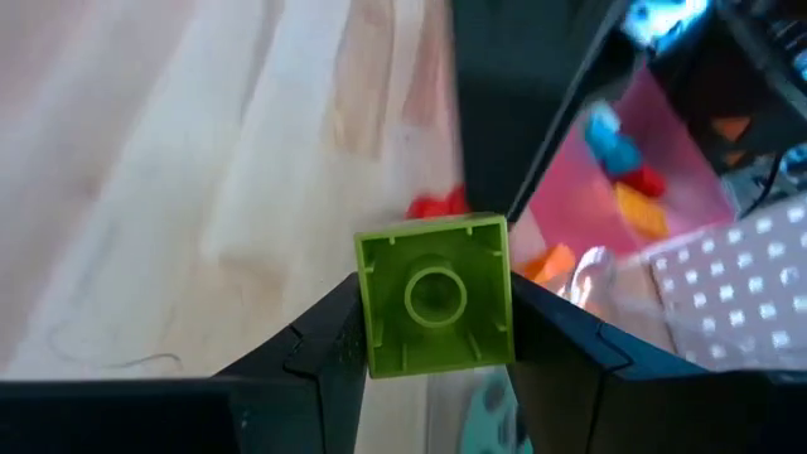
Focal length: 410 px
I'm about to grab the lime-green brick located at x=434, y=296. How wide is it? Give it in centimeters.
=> 3.2
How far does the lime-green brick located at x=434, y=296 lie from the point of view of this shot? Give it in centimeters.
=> 9.5
